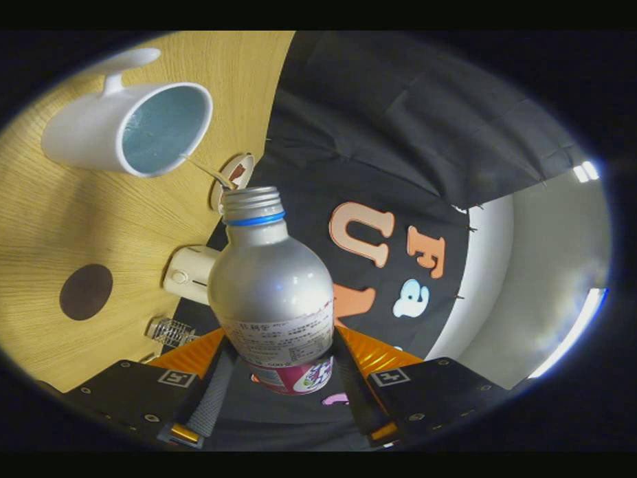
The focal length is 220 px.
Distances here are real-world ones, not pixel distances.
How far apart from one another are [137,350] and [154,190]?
412mm

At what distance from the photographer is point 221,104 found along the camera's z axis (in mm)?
286

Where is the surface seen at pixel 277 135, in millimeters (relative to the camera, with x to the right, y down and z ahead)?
(-135, -439, 741)

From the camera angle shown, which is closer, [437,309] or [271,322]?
[271,322]

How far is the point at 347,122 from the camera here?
69.6 centimetres

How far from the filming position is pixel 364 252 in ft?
2.840

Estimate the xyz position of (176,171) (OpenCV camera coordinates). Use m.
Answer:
(-0.204, -0.120, 0.272)

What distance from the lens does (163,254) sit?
336 millimetres

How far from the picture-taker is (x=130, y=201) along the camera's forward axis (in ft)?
0.639

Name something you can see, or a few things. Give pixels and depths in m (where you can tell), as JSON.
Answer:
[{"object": "wooden table", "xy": [31, 227]}, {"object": "white ceramic cup", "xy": [107, 135], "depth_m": 0.051}, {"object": "silver metal bottle", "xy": [272, 289], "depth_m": 0.088}]

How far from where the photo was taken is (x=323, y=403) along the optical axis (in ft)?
2.451

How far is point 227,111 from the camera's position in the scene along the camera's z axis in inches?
12.53

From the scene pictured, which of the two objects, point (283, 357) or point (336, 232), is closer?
point (283, 357)

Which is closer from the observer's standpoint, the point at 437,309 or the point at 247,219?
the point at 247,219

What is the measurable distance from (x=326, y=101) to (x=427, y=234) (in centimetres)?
75.8

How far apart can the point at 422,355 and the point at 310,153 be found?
1194 mm

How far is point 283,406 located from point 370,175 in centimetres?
117.7

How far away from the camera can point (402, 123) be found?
65.7 cm
